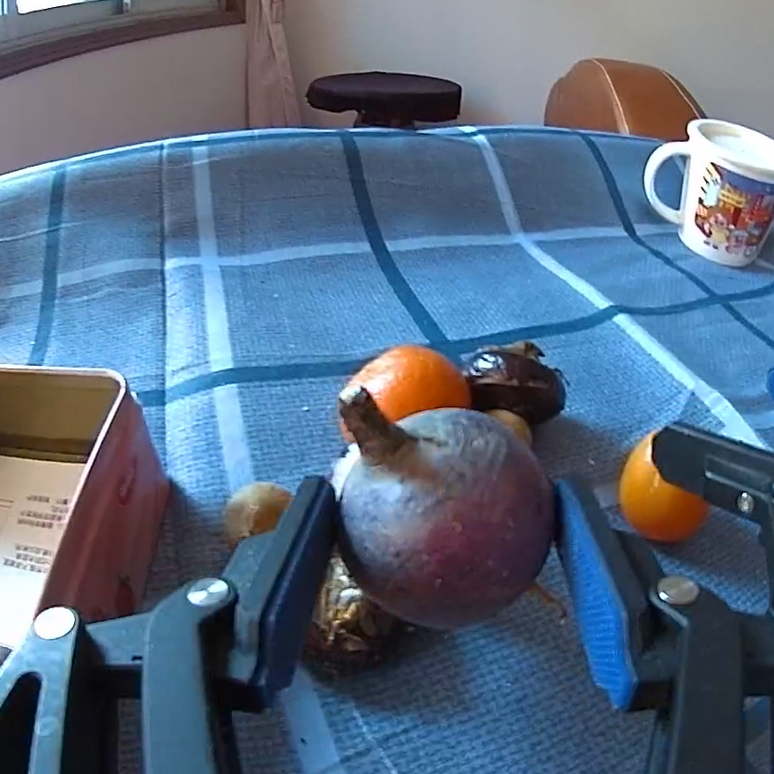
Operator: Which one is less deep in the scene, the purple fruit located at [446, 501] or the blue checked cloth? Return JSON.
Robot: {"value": "purple fruit"}
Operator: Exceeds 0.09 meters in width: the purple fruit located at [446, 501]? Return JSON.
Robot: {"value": false}
